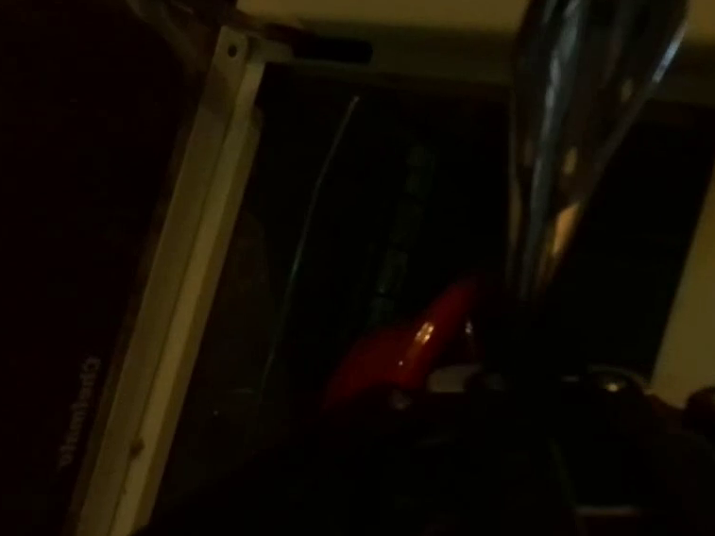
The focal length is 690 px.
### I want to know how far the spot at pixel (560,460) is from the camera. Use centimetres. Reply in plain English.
It's 9.7 cm away.

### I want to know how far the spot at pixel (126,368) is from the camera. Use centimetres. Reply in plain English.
It's 23.7 cm away.

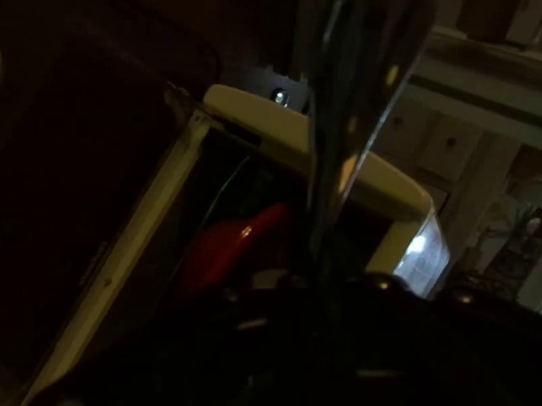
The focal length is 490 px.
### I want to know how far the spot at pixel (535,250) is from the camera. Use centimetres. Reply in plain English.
It's 203.6 cm away.

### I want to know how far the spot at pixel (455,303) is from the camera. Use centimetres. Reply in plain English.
It's 12.2 cm away.

